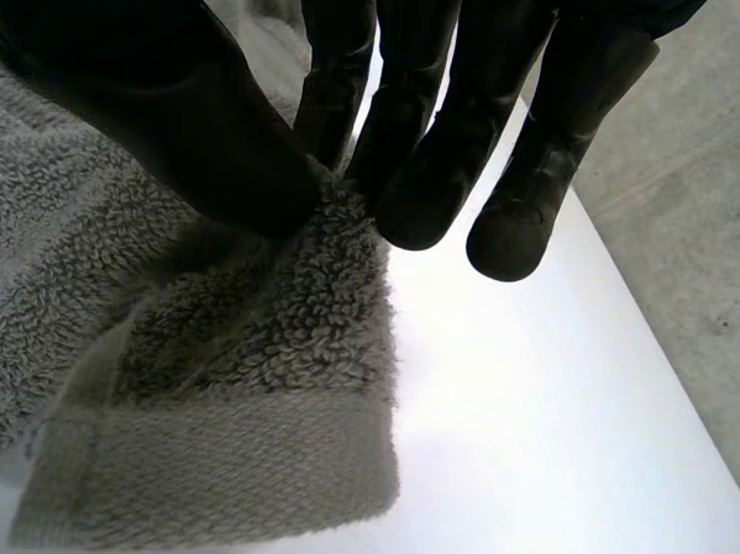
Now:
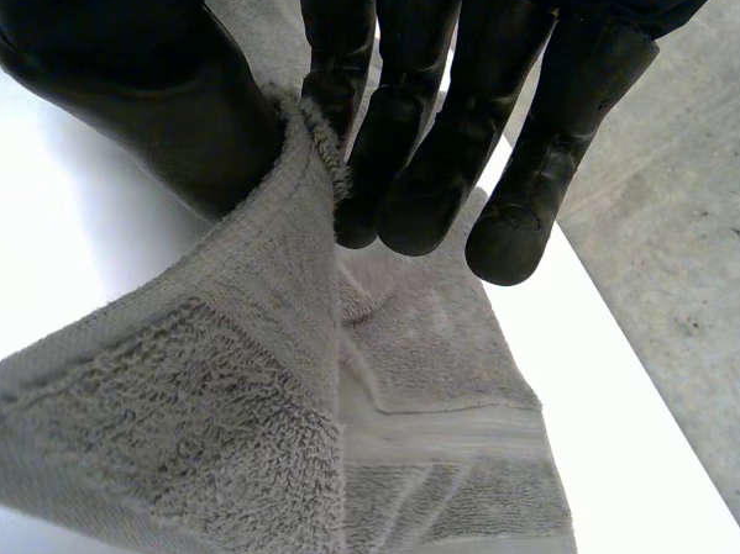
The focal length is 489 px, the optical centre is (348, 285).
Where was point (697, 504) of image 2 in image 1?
[718, 498]
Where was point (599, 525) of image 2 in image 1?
[625, 511]
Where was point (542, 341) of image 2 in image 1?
[574, 332]
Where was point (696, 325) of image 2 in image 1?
[725, 324]
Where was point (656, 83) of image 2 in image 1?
[699, 82]
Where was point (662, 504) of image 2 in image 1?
[685, 496]
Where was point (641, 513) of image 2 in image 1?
[665, 503]
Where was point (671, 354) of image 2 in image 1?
[699, 352]
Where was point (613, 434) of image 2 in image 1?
[639, 427]
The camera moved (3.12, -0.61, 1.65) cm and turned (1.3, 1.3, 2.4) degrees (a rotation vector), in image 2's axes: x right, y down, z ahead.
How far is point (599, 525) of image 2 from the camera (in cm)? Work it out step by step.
In image 1: (625, 511)
Lens distortion: small
Corrected for the turn = (625, 511) rotated by (-1.3, -1.3, -2.4) degrees = (623, 510)
Shift in x = 623 - 599 = 24 px
Pixels from centre = 623 - 348 = 275 px
Depth = (focal length * move right - pixels from centre * move ahead) / shift = (489 * 3.12 - 275 * 1.65) / 24 = (1525.68 - 453.75) / 24 = 1071.93 / 24 = 44.7 cm
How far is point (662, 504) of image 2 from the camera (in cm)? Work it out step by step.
In image 1: (685, 496)
Lens distortion: small
Corrected for the turn = (685, 496) rotated by (-1.3, -1.3, -2.4) degrees = (681, 492)
Shift in x = 681 - 662 = 19 px
Pixels from centre = 681 - 348 = 333 px
Depth = (focal length * move right - pixels from centre * move ahead) / shift = (489 * 3.12 - 333 * 1.65) / 19 = (1525.68 - 549.45) / 19 = 976.23 / 19 = 51.4 cm
